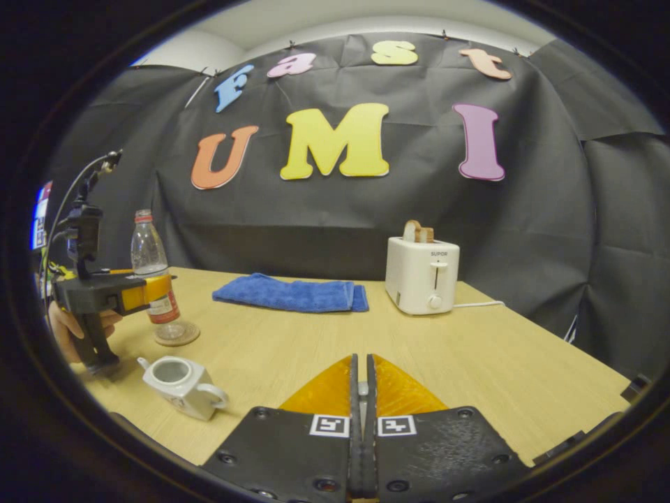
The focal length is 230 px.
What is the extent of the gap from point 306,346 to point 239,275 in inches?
23.28

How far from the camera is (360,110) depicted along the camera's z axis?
64.3cm

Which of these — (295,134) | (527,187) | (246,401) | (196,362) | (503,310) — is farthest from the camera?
(295,134)

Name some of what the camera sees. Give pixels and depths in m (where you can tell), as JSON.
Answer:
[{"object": "white teapot", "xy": [176, 377]}, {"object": "wooden table", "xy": [474, 349], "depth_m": 0.277}, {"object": "white toaster", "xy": [423, 283], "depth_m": 0.431}, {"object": "coaster", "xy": [176, 334], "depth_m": 0.292}, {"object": "bottle", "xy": [150, 268]}, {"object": "folded blue cloth", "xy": [289, 295], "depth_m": 0.537}]

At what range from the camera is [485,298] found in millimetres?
511

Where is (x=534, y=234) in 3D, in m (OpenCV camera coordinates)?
(0.611, -0.081, 0.513)

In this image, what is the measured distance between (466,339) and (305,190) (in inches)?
25.82

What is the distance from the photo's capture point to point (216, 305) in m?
0.489

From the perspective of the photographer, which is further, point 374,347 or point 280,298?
point 280,298

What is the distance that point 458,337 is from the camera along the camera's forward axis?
0.326 meters

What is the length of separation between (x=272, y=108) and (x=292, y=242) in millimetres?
640

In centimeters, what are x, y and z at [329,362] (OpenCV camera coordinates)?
(-1.0, 17.2, 28.2)

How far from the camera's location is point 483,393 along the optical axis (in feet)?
0.566

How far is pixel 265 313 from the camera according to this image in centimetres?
46.0

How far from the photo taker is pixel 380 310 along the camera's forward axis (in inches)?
18.95

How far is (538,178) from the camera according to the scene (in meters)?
0.470

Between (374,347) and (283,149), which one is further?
(283,149)

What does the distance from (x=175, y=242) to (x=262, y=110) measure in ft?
2.509
